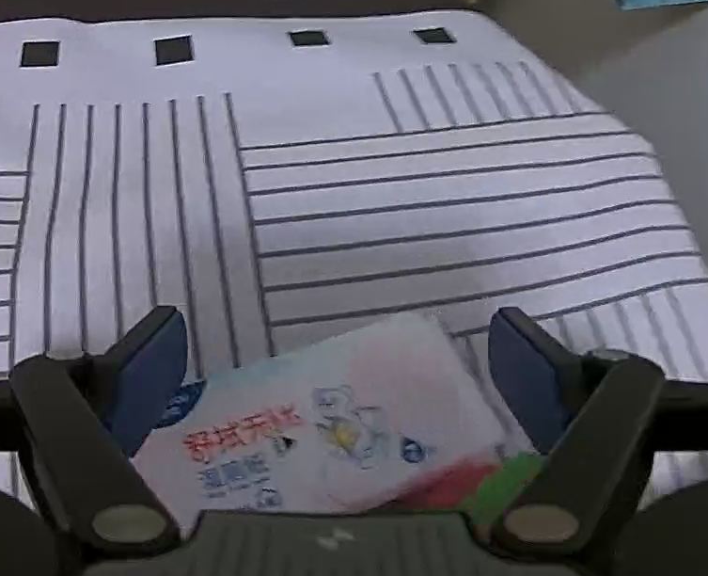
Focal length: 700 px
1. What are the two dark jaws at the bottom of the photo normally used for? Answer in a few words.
Gripping and picking up objects
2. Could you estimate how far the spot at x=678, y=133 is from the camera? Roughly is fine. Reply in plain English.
Along the camera's viewing axis, the spot at x=678, y=133 is 62cm out.
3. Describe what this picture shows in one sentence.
A robot gripper is held over a pale pack with red and blue Chinese lettering, lying on a white cloth patterned with dark lines and squares.
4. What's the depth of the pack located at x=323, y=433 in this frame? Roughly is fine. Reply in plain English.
From where the picture was taken, the pack located at x=323, y=433 is about 16cm away.
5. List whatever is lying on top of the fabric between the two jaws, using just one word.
Pack
